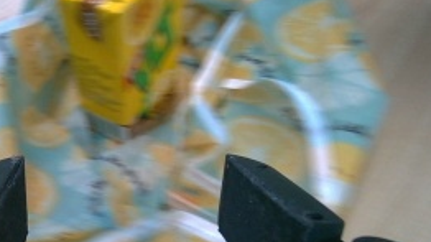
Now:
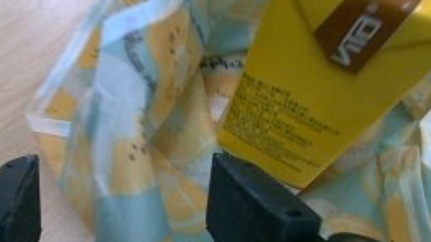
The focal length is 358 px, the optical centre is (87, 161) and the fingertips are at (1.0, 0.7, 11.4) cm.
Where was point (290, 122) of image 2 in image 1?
[97, 78]
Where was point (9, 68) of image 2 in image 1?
out of view
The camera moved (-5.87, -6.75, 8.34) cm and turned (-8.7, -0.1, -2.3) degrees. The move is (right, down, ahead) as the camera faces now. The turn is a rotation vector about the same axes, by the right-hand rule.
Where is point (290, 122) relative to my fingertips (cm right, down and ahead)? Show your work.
In image 1: (97, 78)
Lens distortion: small
Corrected for the turn = (97, 78) rotated by (8.7, 0.1, 2.3) degrees = (103, 19)
Disparity in x = 103 - 290 = -187 px
Pixels from centre = 103 - 87 = 16 px
Depth = (focal length * move right - pixels from centre * move ahead) / disparity = (358 * (-5.87) - 16 * 8.34) / (-187) = (-2101.46 - 133.44) / (-187) = -2234.9 / (-187) = 12.0 cm
Right of the camera = (x - centre x) * depth / focal length = (290 - 87) * 12.0 / 358 = 6.8 cm
Down from the camera = (y - centre y) * depth / focal length = (122 - 161) * 12.0 / 358 = -1.3 cm
Offset = (right, down, depth) - fingertips = (6.8, -1.3, 12.0) - (1.0, 0.7, 11.4) = (5.8, -2.0, 0.6) cm
Is that point where the fingertips would close? no
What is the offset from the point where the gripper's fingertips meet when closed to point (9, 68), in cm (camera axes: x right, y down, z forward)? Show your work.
In image 1: out of view, so can't triangulate
Depth by eye: about 22.6 cm
Right of the camera = (x - centre x) * depth / focal length = (9 - 87) * 22.6 / 358 = -4.9 cm
Down from the camera = (y - centre y) * depth / focal length = (68 - 161) * 22.6 / 358 = -5.9 cm
Offset = (right, down, depth) - fingertips = (-4.9, -5.9, 22.6) - (1.0, 0.7, 11.4) = (-5.9, -6.6, 11.2) cm
Is that point where the fingertips would close? no
